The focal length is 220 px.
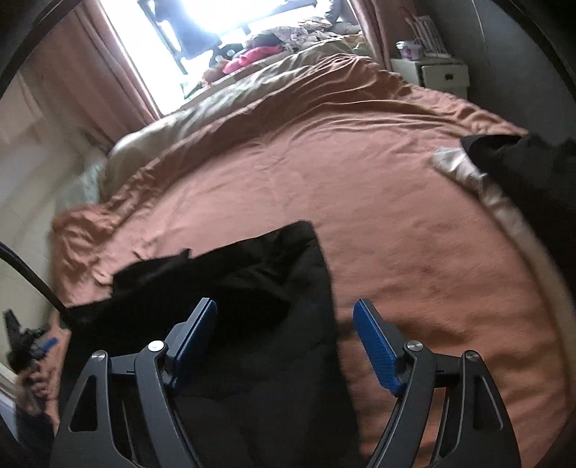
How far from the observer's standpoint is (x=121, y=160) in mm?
892

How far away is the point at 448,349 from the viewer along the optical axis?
0.20 meters

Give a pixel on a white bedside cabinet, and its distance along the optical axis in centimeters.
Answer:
(432,74), 72.9 centimeters

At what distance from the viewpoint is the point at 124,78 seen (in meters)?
0.85

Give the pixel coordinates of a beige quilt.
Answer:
[201, 119]

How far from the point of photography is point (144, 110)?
3.477ft

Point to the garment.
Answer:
(259,288)

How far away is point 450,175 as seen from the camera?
34.8 centimetres

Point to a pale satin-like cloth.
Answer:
[468,176]
